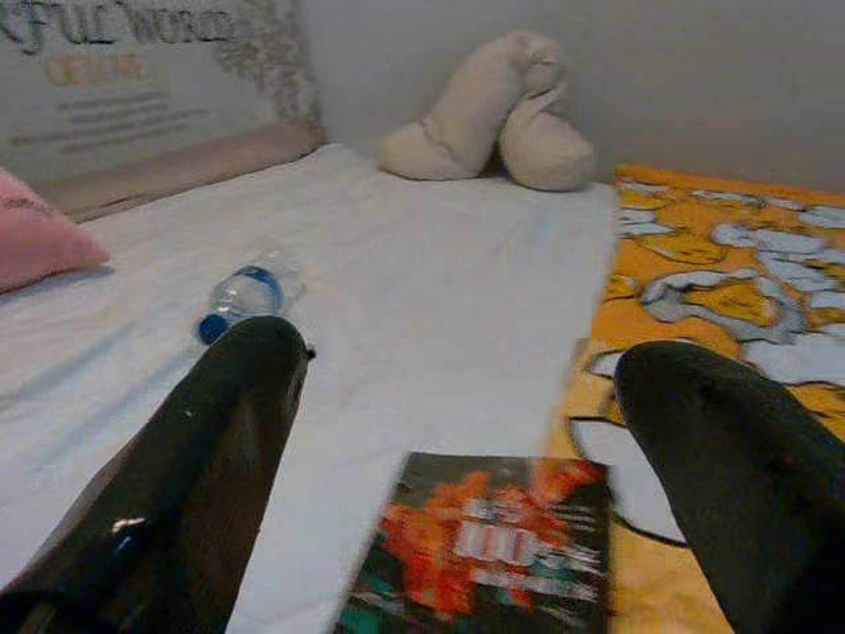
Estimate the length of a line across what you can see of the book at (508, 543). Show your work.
Actual size ~ 13.7 cm
Opposite edges: (370, 543), (608, 543)
Apparent size = 608 - 370 = 238 px
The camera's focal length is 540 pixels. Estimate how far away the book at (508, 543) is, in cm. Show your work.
Depth = focal length * actual size / apparent size = 540 * 13.7 / 238 = 31.1 cm
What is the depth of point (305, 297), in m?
0.623
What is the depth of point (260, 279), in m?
0.549
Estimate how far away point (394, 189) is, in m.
1.058
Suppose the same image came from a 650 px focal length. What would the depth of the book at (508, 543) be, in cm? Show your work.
Depth = focal length * actual size / apparent size = 650 * 13.7 / 238 = 37.4 cm
